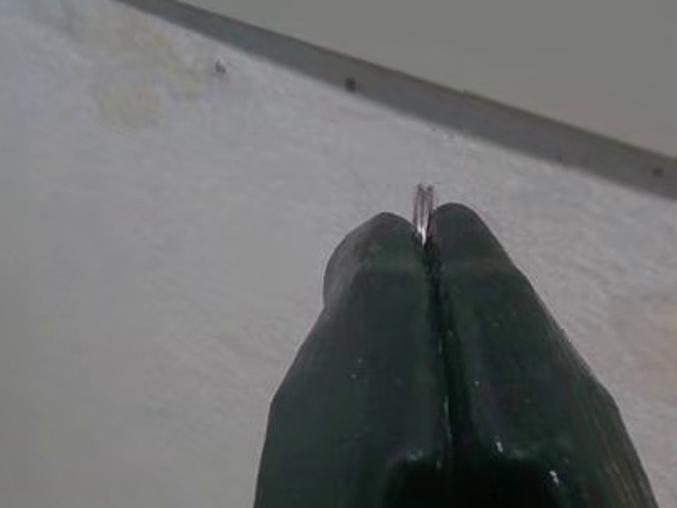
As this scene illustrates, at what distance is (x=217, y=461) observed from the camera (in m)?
0.29

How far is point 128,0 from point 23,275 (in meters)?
0.18

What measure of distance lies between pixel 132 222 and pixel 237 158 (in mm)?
73

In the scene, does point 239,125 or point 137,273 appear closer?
point 239,125

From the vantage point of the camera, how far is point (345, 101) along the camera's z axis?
7.32 inches

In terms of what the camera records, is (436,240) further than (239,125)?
No

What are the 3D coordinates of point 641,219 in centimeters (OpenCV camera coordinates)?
(6.9, -0.8, 14.9)

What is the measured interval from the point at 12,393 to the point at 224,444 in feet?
0.64

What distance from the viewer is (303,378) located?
0.07 metres

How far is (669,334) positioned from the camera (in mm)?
156

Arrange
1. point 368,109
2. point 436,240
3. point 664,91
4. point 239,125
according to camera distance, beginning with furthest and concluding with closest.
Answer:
point 239,125 → point 368,109 → point 664,91 → point 436,240

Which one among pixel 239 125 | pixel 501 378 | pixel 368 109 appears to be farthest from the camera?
pixel 239 125

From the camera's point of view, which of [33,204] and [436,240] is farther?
[33,204]

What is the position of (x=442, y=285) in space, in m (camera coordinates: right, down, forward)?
(0.012, 0.003, 0.076)

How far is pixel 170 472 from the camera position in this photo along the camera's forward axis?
0.33 metres

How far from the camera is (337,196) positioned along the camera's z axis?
0.20 metres

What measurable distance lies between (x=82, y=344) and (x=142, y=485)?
78 millimetres

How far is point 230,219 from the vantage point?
0.23 m

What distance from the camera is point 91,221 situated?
0.29 m

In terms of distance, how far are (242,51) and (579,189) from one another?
0.11m

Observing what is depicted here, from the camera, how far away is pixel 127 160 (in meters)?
0.26

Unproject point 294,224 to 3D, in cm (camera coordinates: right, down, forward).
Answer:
(-1.4, -1.0, 21.7)

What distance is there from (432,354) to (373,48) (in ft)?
0.41
